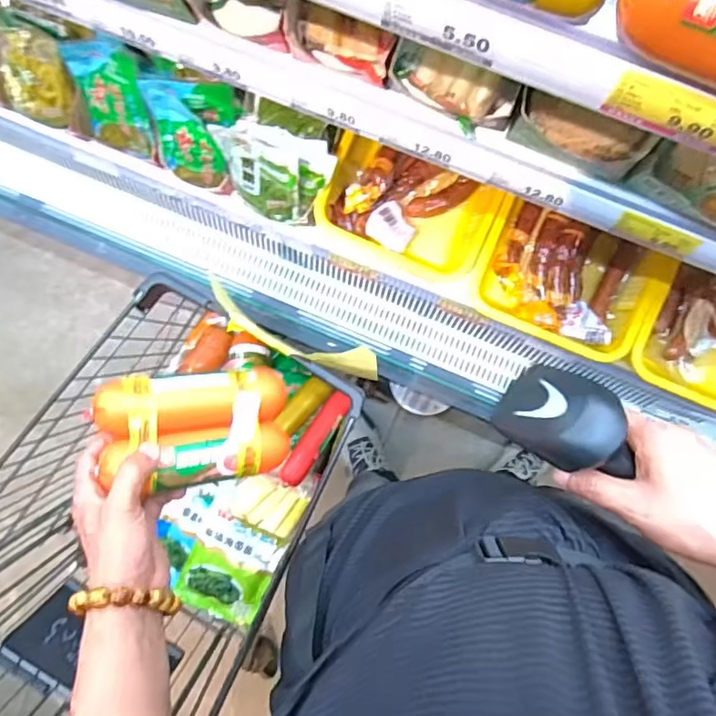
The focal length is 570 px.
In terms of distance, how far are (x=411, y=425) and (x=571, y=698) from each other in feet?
3.78

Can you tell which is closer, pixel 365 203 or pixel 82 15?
pixel 82 15

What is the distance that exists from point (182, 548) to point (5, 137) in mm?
897

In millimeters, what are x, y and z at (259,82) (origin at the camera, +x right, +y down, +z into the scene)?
(-120, -336, 690)

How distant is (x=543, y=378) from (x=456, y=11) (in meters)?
0.28

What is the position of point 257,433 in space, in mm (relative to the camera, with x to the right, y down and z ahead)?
(-94, 70, 531)

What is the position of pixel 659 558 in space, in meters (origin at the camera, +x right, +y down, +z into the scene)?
(0.220, 0.146, 0.413)

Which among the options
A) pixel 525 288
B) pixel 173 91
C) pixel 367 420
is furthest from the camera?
pixel 367 420

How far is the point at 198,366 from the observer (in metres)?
0.93

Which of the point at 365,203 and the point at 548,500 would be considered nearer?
the point at 548,500

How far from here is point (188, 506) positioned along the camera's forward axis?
39.52 inches

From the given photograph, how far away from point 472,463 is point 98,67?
1116 millimetres

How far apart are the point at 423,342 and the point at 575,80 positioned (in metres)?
0.72

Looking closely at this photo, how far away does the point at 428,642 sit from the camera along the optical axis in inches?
12.38

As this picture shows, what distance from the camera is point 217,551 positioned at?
1009 mm

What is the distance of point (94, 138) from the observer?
1014 mm

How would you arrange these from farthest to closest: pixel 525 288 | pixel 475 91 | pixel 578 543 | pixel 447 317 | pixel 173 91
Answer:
pixel 447 317 → pixel 525 288 → pixel 173 91 → pixel 475 91 → pixel 578 543

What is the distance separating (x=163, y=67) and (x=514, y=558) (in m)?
0.86

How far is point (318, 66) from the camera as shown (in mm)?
652

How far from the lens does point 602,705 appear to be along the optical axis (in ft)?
0.81

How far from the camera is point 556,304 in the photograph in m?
0.95

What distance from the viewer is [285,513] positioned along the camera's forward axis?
38.57 inches

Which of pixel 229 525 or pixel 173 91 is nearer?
pixel 173 91
